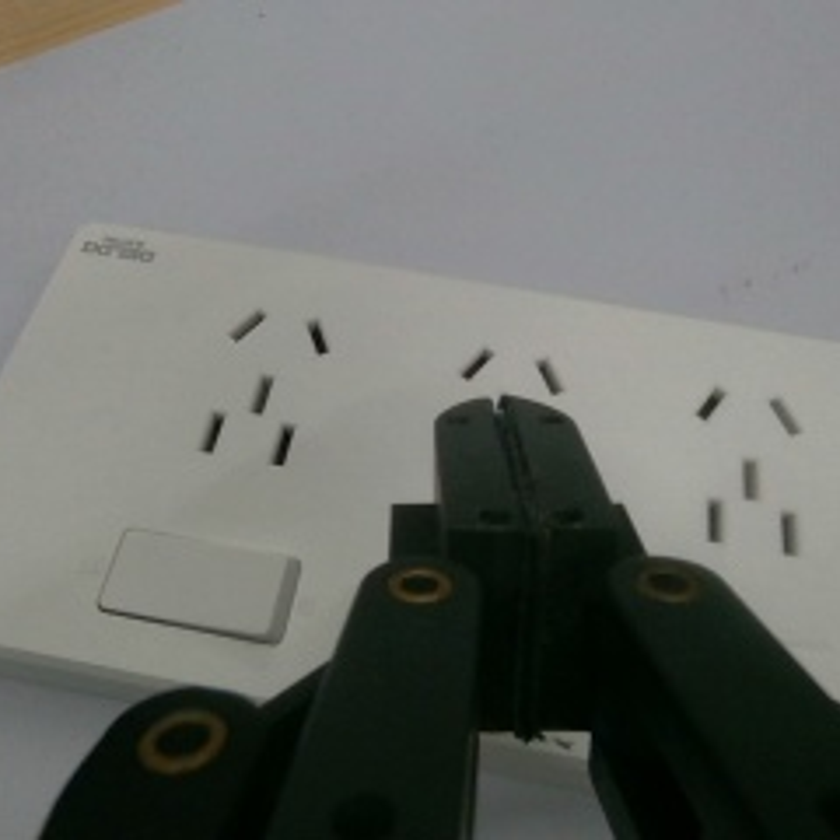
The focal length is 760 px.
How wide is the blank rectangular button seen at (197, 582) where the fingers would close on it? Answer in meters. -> About 0.013 meters.
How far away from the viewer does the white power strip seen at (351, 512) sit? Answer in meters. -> About 0.127 meters.
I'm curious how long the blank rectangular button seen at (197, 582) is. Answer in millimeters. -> About 29 millimeters.
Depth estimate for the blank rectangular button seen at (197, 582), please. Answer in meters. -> About 0.120 meters.
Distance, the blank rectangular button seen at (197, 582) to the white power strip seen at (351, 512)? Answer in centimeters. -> About 2.7 centimeters.
